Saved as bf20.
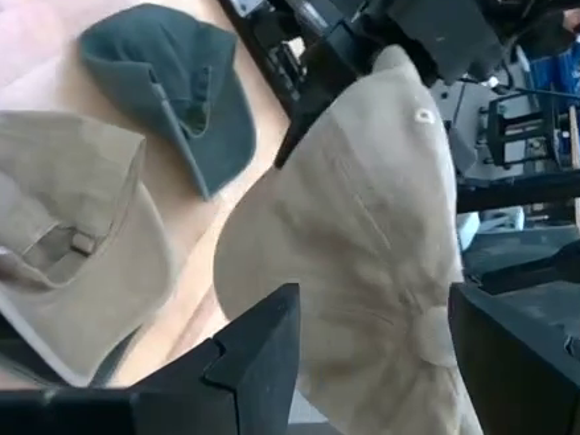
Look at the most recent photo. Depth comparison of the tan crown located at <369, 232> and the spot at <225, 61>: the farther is the spot at <225, 61>.
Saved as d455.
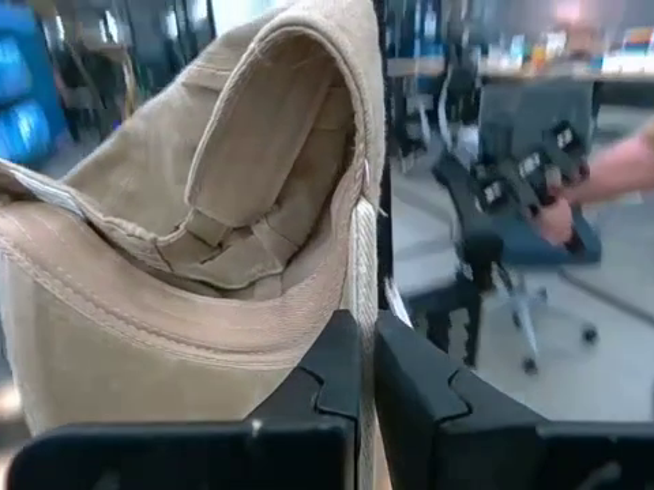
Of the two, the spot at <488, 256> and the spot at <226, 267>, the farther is the spot at <488, 256>.
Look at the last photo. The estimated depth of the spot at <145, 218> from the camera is 198mm.
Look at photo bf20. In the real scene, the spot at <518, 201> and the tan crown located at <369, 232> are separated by 579mm, point to point.
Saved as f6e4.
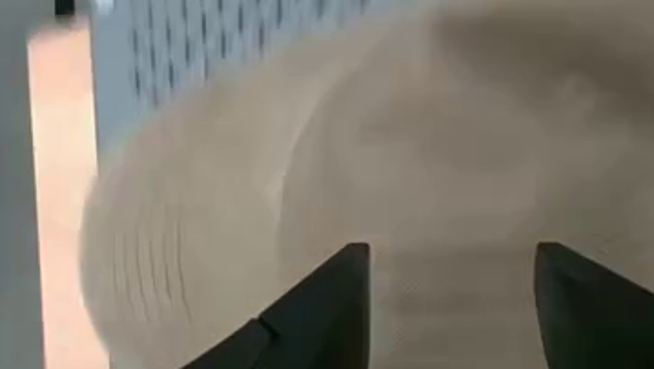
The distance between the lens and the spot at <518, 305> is 160mm.
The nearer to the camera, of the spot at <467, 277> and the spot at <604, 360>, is the spot at <604, 360>.
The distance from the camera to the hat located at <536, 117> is 167mm.
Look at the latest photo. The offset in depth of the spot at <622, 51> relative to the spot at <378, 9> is -38mm.
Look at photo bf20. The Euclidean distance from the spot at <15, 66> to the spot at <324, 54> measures 304mm.
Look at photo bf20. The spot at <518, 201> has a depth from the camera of 630mm.
